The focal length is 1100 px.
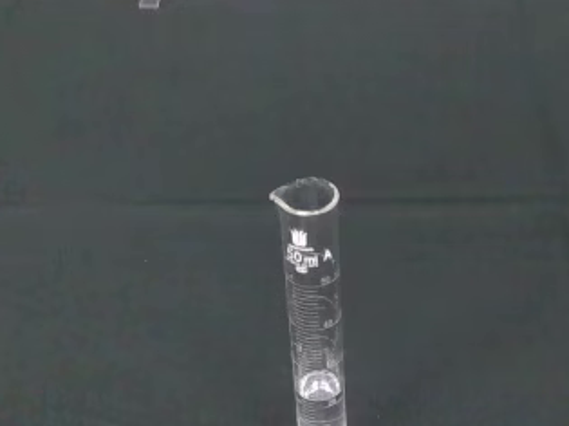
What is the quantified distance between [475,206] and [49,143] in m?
0.334

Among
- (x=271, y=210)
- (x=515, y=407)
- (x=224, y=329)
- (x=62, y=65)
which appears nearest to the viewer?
(x=515, y=407)

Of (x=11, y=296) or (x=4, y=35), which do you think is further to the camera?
(x=4, y=35)

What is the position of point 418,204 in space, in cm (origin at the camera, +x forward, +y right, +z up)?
(79.4, 9.7, 0.6)

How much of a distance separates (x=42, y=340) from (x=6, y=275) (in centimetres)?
7.1

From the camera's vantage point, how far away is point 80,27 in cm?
101.9

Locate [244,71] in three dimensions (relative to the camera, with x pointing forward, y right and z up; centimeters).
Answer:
(94.8, -3.3, 12.0)

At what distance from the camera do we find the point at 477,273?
0.733m

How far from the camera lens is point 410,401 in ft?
2.127

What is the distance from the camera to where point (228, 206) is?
80.4cm

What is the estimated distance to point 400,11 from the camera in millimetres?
1018

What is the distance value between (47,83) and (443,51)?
1.099ft

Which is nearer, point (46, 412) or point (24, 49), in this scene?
point (46, 412)

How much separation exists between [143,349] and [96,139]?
0.238 metres

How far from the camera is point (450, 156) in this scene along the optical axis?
839mm

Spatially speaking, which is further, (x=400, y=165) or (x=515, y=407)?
(x=400, y=165)

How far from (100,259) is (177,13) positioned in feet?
1.121

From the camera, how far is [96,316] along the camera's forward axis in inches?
28.48

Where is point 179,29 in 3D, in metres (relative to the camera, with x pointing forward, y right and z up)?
(1.008, -0.092, 0.164)

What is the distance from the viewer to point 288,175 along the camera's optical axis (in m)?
0.829

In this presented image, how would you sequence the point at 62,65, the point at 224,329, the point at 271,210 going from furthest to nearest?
the point at 62,65
the point at 271,210
the point at 224,329

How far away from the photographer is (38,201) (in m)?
0.822

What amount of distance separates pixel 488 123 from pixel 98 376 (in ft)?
1.228
